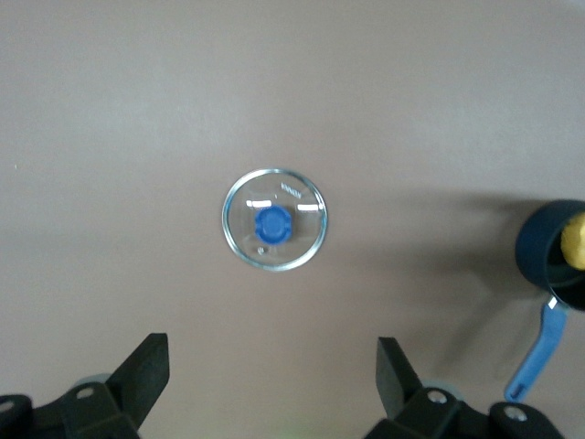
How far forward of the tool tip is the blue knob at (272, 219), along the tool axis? ~37.5 centimeters.
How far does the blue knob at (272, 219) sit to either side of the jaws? Left by 2.4 centimeters.
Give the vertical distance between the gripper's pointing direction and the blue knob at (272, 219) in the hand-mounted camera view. Up by 3.5 centimeters.
